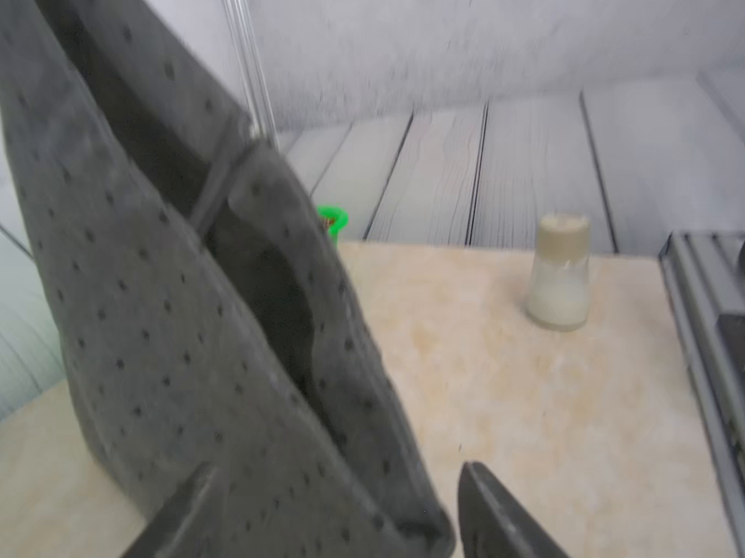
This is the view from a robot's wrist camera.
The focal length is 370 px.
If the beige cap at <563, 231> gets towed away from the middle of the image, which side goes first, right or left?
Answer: right
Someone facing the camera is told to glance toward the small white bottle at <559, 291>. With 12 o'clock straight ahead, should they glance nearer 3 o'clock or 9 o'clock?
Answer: 9 o'clock
